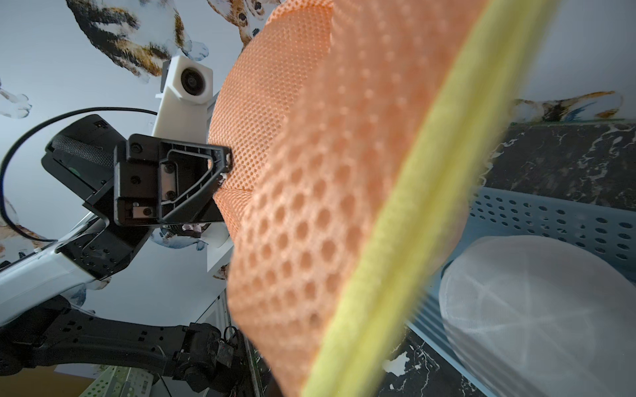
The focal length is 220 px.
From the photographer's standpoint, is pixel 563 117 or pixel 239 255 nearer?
pixel 239 255

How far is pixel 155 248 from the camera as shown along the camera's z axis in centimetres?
66.4

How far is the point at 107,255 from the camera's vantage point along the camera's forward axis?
0.28 metres

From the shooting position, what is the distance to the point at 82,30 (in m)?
0.48

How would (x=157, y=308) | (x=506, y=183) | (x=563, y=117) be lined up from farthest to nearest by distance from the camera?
1. (x=157, y=308)
2. (x=563, y=117)
3. (x=506, y=183)

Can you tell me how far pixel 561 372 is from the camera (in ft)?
0.65

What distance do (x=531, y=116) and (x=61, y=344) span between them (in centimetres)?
93.8

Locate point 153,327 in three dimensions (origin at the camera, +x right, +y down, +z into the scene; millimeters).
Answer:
(-293, 223, 421)

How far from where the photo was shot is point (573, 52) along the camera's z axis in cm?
35.8

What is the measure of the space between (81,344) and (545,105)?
0.92m

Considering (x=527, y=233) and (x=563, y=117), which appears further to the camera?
(x=563, y=117)

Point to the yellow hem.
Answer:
[413,206]

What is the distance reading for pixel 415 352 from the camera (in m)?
0.07

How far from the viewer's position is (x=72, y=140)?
222mm

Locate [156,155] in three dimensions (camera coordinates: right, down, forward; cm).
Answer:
(-13.0, -3.7, 19.0)

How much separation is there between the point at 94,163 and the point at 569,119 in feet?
2.43

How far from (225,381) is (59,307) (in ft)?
1.01

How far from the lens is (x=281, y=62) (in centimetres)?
11.6
